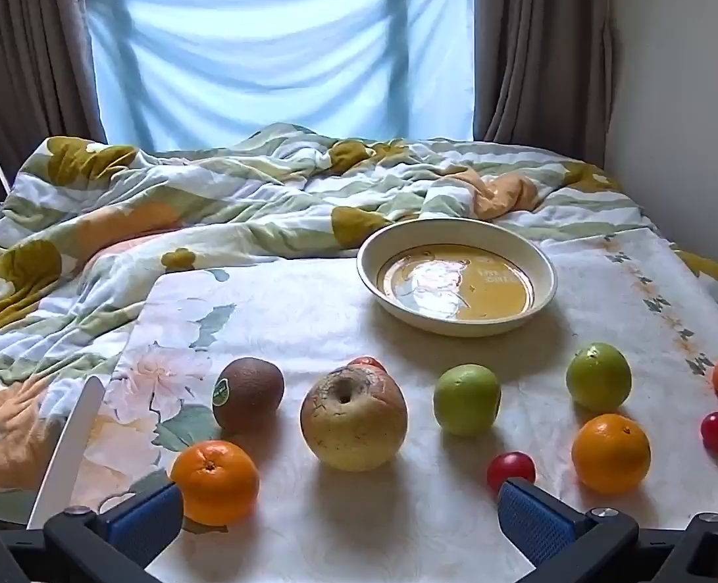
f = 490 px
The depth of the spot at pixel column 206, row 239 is 891 millimeters.
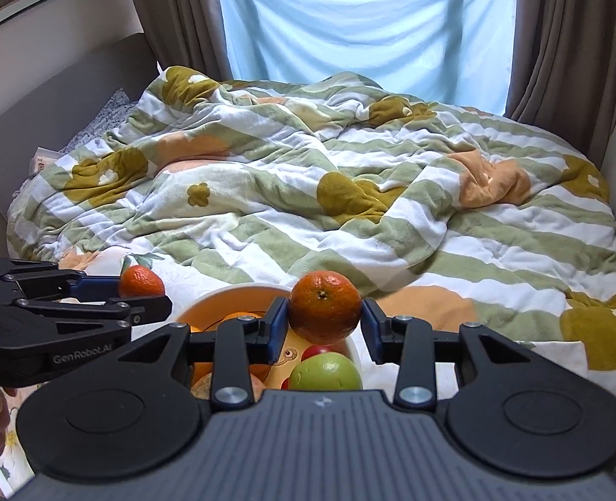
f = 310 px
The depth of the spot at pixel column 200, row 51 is 1193 millimeters.
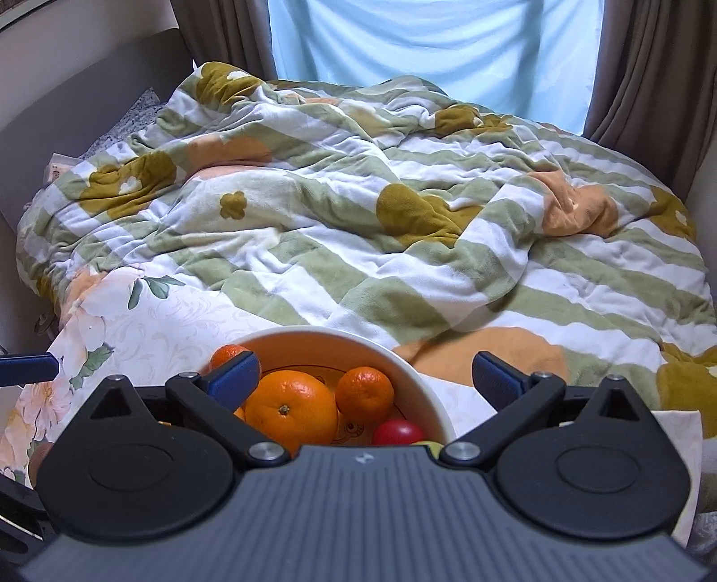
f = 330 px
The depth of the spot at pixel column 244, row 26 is 991 millimeters.
